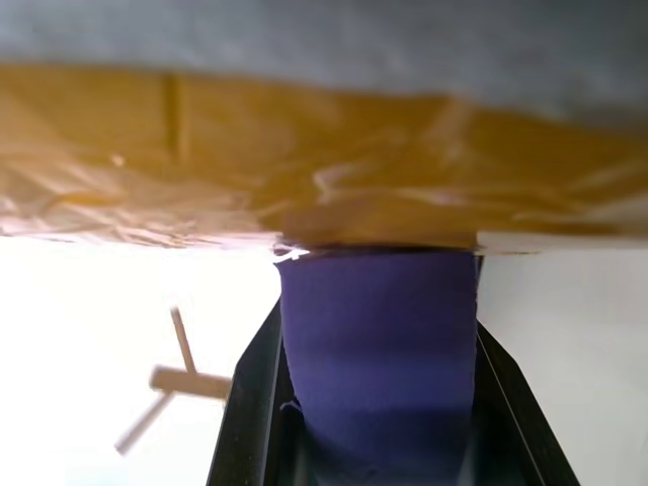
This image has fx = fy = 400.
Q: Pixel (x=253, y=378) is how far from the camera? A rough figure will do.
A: 64 millimetres
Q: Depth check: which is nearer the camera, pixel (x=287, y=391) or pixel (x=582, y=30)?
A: Pixel (x=582, y=30)
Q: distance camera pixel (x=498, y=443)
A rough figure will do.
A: 62 millimetres
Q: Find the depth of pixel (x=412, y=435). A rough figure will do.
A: 64 millimetres
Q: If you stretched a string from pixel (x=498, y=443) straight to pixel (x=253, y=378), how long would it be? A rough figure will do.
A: 40 millimetres
